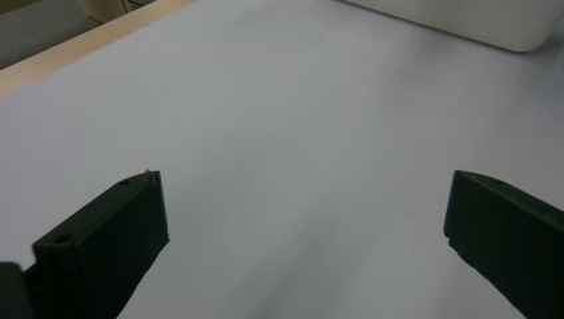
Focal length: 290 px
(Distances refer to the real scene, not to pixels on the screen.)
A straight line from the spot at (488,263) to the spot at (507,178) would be 166 millimeters long.
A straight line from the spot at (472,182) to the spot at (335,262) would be 108 millimeters long.
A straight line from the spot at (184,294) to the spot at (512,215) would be 156 millimeters long.
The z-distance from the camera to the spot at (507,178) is 204 millimeters.
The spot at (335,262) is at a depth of 170 millimeters.
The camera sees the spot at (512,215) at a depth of 69 millimeters.
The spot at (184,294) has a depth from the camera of 160 millimeters.
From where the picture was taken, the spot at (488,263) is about 77 millimeters away.
